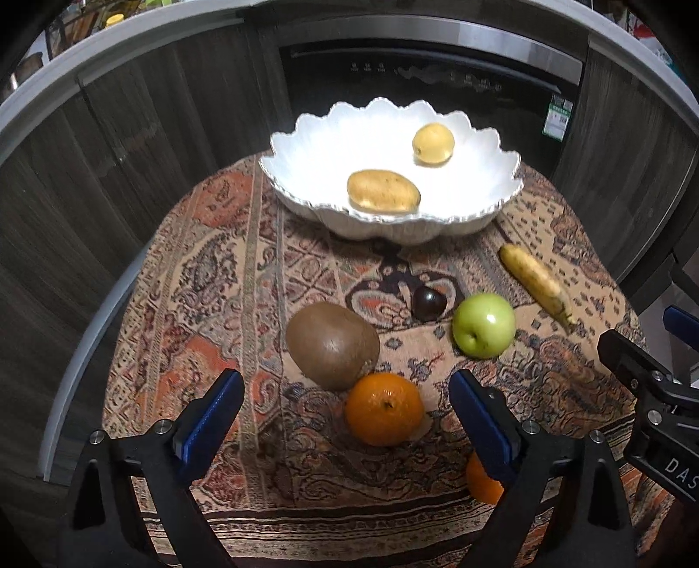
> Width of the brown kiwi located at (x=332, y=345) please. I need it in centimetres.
roughly 5.0 centimetres
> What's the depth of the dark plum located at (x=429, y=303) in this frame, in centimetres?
roughly 19.6 centimetres
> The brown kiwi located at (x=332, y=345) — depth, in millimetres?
roughly 156 millimetres
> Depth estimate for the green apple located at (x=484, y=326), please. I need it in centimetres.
roughly 16.1 centimetres
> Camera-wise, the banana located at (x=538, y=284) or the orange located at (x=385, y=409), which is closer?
the orange
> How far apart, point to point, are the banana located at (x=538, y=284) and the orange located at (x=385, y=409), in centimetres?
roughly 17.2 centimetres
